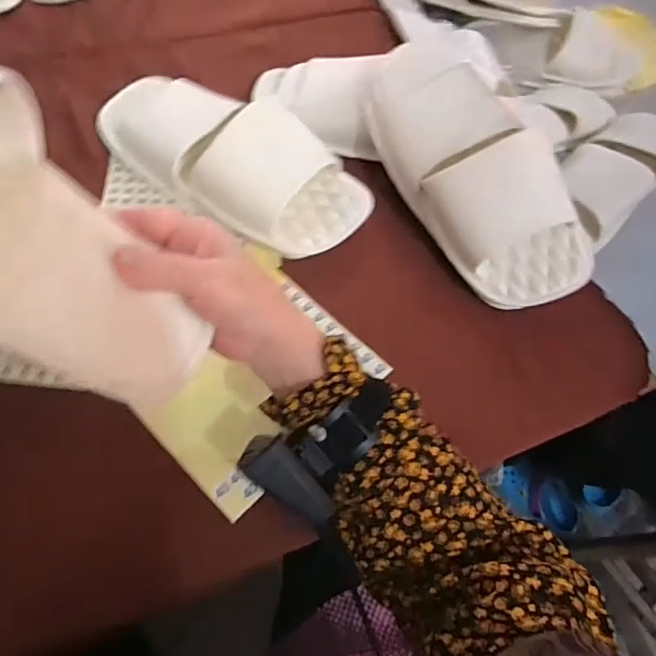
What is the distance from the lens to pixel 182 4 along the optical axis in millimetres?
691

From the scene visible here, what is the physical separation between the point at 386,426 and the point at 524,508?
94.1 centimetres

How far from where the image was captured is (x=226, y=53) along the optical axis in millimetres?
627

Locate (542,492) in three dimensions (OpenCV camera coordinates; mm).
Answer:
(461, 352, 1129)

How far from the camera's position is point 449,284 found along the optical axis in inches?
19.07

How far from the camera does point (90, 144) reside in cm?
54.5

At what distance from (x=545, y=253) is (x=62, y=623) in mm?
618

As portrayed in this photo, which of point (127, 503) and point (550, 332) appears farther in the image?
point (127, 503)

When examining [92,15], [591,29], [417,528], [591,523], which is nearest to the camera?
[417,528]

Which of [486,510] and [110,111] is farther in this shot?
[110,111]

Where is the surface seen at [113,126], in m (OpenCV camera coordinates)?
(-0.214, -0.201, 0.525)

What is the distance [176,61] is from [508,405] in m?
0.534

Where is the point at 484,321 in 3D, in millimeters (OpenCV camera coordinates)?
(140, -6, 472)

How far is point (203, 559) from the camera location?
0.654 m

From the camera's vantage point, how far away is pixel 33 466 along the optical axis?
1.815 ft

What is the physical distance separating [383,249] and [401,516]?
0.252m

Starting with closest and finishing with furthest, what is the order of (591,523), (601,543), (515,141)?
(515,141) → (601,543) → (591,523)

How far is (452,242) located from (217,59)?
37.5 cm

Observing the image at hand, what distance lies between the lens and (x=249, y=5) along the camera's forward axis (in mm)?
702

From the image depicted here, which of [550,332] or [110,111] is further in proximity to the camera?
[110,111]

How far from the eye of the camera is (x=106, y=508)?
0.605m

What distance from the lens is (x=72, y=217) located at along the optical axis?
0.293 metres

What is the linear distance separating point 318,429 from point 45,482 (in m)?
0.383
